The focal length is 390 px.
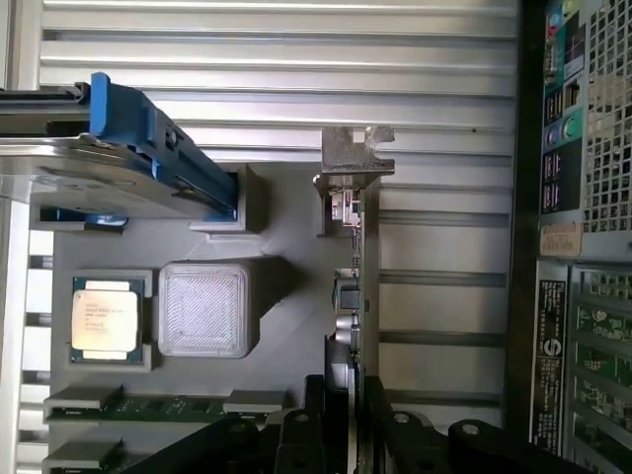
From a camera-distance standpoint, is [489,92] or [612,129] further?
[489,92]

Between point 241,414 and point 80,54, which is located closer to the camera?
point 241,414

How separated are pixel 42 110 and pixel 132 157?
24 millimetres

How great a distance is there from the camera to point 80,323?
0.770 feet

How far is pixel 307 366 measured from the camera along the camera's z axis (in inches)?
9.63

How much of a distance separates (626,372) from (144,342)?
25.7cm

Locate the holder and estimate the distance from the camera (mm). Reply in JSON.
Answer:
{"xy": [286, 256], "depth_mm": 247}

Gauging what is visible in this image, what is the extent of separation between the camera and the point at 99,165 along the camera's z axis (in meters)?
0.116

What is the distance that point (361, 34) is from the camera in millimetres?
253

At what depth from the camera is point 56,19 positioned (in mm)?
268

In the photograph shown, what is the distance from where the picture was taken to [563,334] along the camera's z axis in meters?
0.219

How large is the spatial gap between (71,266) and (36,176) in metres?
0.137

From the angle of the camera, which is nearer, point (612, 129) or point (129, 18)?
point (612, 129)

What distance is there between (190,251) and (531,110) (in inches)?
8.92

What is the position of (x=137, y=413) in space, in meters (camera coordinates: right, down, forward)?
(-0.105, 0.102, 0.229)

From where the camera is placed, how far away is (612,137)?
0.557ft

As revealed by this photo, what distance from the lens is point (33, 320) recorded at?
26.1 cm

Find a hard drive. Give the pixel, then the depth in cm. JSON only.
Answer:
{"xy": [128, 168], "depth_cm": 11.9}

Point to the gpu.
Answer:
(357, 276)

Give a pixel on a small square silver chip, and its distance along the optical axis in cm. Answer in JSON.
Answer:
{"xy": [104, 318], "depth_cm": 23.4}

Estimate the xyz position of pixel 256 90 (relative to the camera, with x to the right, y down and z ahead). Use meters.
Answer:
(-0.039, -0.100, 0.257)
